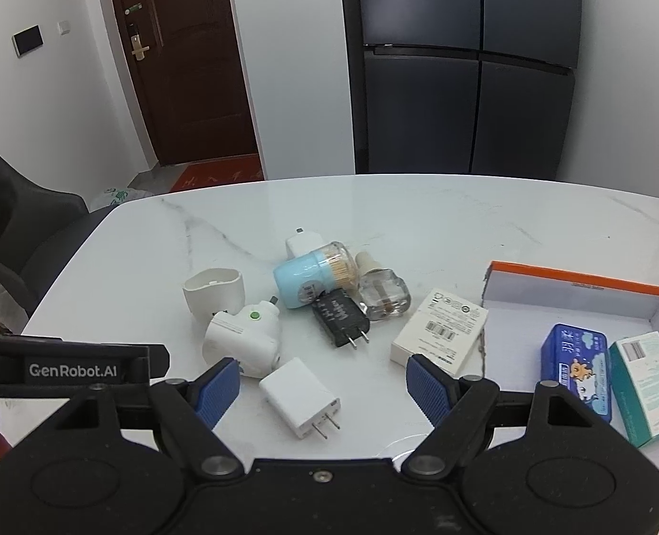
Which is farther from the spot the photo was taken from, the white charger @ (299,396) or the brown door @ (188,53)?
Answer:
The brown door
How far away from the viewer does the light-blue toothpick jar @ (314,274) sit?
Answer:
Roughly 12.5 inches
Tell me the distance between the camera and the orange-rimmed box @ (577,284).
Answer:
Roughly 11.0 inches
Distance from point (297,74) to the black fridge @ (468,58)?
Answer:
Roughly 22.9 inches
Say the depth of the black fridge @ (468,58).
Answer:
Roughly 39.0 inches
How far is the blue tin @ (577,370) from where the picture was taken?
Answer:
Roughly 8.7 inches
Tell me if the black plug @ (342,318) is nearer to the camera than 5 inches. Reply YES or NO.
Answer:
NO
